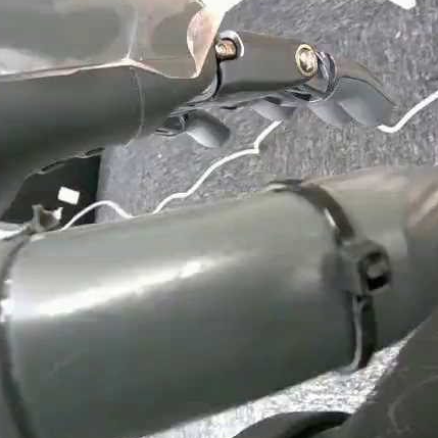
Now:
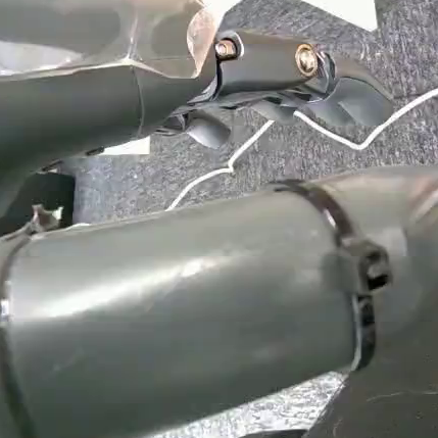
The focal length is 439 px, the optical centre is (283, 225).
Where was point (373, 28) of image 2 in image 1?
[411, 5]
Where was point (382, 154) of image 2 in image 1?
[415, 138]
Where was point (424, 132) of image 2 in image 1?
out of view
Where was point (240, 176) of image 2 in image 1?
[265, 157]
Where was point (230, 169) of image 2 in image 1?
[255, 151]
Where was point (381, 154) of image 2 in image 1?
[414, 138]
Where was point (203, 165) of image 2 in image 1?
[228, 146]
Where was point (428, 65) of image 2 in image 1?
out of view
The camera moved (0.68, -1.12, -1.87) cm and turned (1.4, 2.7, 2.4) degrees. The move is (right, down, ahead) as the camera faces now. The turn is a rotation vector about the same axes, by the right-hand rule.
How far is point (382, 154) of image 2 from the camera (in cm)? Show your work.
Match in image 1: (415, 138)
Lens distortion: small
Corrected for the turn = (415, 138) rotated by (-1.4, -2.7, -2.4) degrees = (389, 145)
Shift in y = 145 - 154 = -9 px, too small to triangulate
Depth ~ 66.5 cm
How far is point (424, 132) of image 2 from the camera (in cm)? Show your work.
Match in image 1: out of view, so can't triangulate
Depth ~ 62.6 cm
